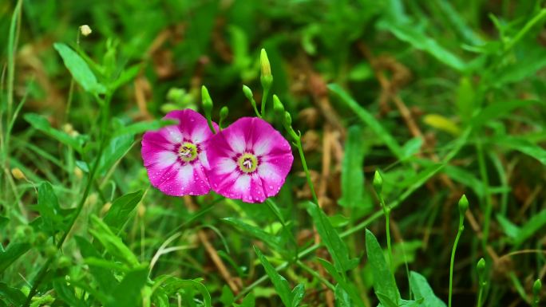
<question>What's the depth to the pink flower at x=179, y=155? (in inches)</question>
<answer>16.0 in, roughly.</answer>
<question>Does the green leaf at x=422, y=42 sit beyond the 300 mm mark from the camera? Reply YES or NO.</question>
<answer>YES</answer>
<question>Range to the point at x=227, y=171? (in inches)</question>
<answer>About 15.6 in from the camera.</answer>
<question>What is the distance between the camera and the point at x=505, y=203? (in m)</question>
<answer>0.546 m or so.</answer>
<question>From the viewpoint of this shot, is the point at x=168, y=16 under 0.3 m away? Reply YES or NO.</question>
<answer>NO</answer>
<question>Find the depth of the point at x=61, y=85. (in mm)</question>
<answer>It's about 662 mm away.</answer>
